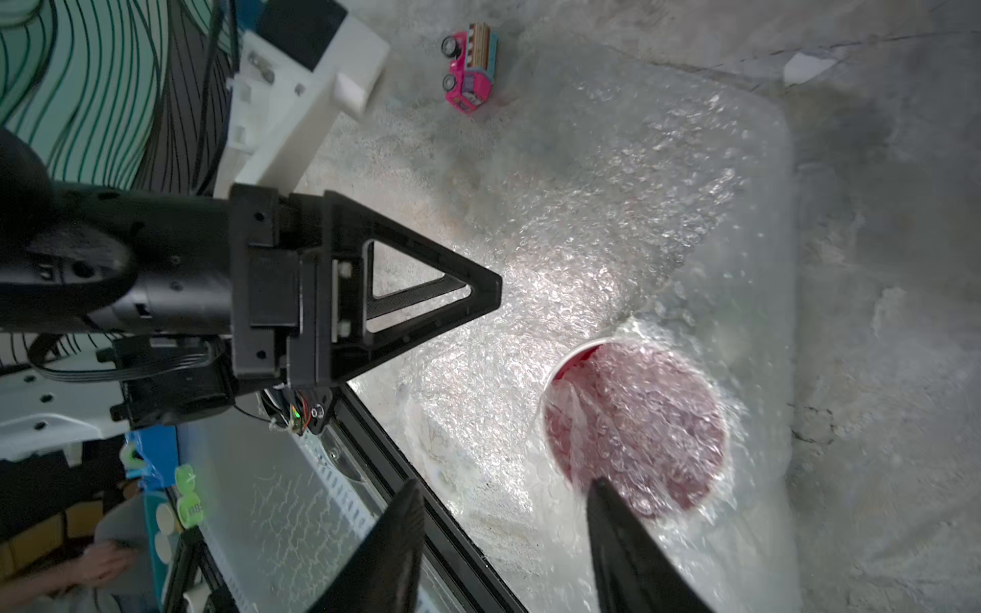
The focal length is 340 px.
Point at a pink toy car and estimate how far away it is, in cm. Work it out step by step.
Pixel: (469, 72)
Endpoints: (449, 68), (495, 68)
Size in the image = 495 − 449 = 46 px
Real size ≈ 3.6 cm
Distance = focal length × real size ÷ size in the image = 340 × 3.6 ÷ 46 = 26.6 cm
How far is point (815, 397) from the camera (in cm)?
18.6
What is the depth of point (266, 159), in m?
0.14
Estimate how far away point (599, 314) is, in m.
0.24
